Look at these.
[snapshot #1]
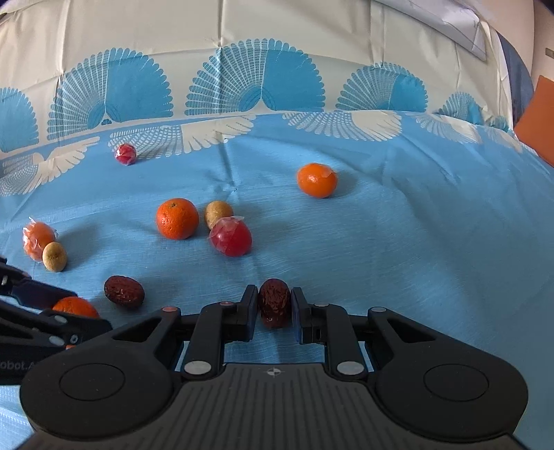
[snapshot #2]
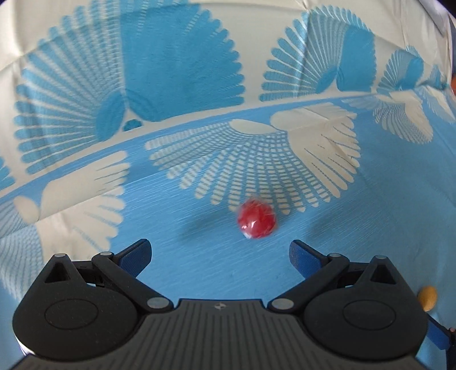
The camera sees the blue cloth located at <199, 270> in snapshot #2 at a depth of 16 cm.
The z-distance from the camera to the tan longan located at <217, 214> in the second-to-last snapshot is 21 cm.
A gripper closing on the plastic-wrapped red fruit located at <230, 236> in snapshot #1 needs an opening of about 3 cm.
